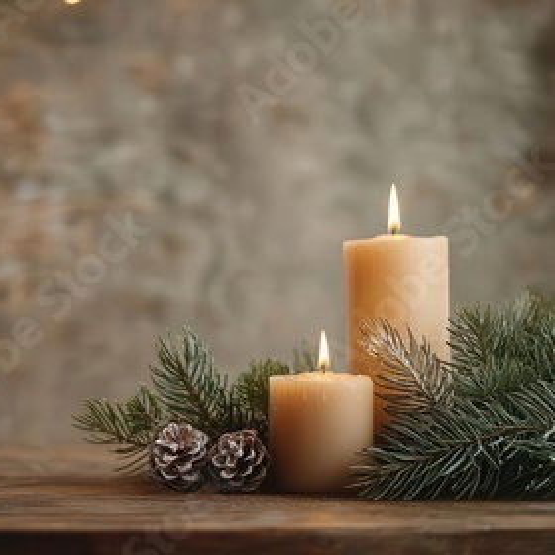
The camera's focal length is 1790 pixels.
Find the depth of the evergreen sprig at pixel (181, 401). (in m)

1.318 meters

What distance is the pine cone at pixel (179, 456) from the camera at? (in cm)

124.6 centimeters

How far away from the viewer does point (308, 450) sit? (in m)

1.240 meters

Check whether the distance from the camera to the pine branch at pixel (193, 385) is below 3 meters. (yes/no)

yes

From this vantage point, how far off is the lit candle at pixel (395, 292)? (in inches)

49.7 inches

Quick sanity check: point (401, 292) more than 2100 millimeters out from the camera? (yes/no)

no

